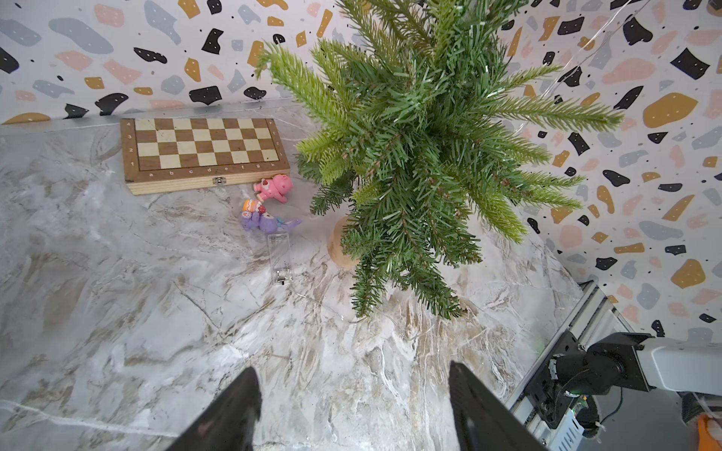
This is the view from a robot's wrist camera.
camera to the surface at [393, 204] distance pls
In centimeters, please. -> It's about 25.8 centimeters away.
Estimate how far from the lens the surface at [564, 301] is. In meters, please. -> I'd say 0.601 meters.
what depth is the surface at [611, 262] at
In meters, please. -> The camera is 0.633 meters from the surface at [611, 262].
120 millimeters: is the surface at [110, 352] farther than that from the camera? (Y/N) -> Y
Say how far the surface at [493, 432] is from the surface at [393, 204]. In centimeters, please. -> The distance is about 20.9 centimeters.
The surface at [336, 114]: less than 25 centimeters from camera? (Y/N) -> Y
